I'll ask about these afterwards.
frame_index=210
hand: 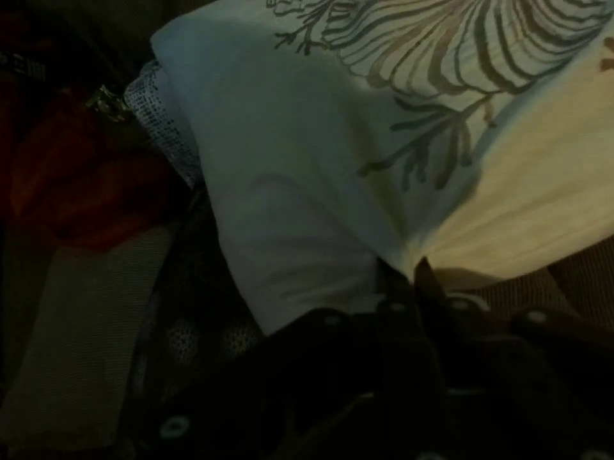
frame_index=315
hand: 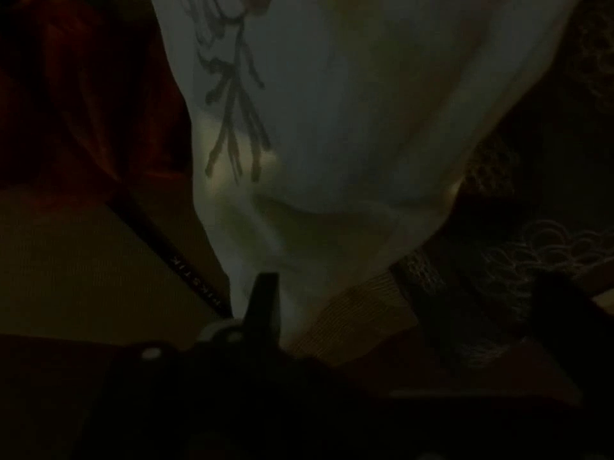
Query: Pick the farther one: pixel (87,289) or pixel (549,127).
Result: Pixel (87,289).
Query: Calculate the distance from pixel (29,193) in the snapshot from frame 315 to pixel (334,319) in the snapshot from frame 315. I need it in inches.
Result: 20.5 inches.
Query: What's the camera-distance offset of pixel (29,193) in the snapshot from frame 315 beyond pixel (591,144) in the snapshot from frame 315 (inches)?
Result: 22.3 inches.
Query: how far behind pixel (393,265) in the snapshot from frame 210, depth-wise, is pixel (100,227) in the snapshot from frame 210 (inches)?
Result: 32.3 inches.
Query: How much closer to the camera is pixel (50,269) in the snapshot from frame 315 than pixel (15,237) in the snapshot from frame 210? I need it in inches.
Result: 7.7 inches.
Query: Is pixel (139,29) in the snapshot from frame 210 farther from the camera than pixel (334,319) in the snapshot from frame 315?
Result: Yes.
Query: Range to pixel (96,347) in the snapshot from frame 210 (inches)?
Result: 34.8 inches.
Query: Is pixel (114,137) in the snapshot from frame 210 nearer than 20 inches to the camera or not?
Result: No.
